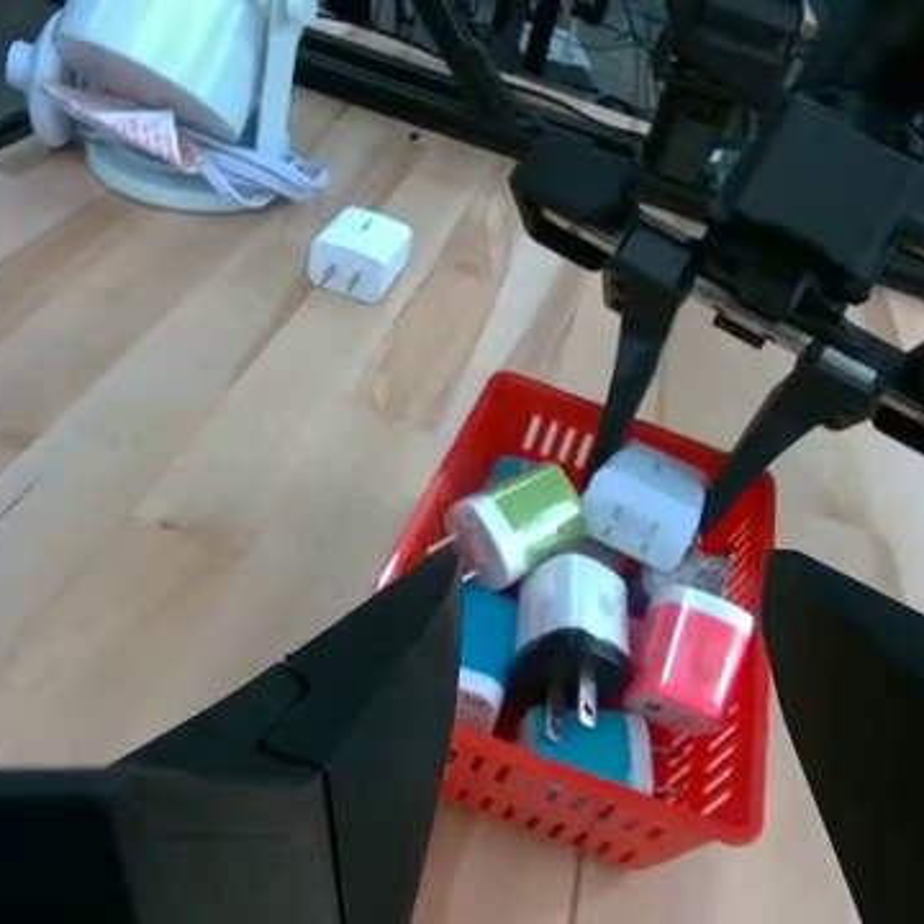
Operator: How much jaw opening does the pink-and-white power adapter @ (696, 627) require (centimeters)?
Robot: 2.8 cm
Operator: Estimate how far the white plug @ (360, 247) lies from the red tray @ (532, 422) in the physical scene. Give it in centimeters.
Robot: 16.7 cm
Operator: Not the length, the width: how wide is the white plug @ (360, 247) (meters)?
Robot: 0.044 m
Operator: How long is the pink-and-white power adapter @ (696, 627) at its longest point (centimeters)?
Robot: 4.1 cm
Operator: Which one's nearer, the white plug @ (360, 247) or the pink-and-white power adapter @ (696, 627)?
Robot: the pink-and-white power adapter
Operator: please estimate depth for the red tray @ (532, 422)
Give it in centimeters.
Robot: 31.0 cm
